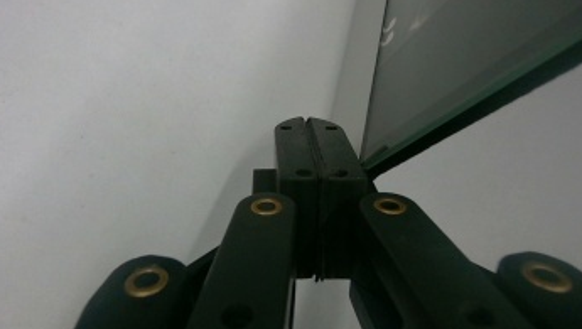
From where this photo was taken, how far away is pixel (522, 164)?
Options: 0.13 m | 0.07 m

0.13 m

What's the depth of pixel (282, 7) in this frame?
Options: 0.15 m | 0.62 m | 0.31 m

0.15 m

When you look at this picture and think about how far things are from the camera, which would you say is nearer, pixel (51, 86) or pixel (328, 26)?
Options: pixel (328, 26) | pixel (51, 86)

pixel (51, 86)

please estimate depth for pixel (429, 250)
Options: 0.07 m | 0.03 m

0.07 m

i need the depth for pixel (252, 129)
Options: 0.24 m | 0.13 m

0.13 m

depth from camera for pixel (75, 152)
Options: 0.12 m | 0.07 m

0.12 m

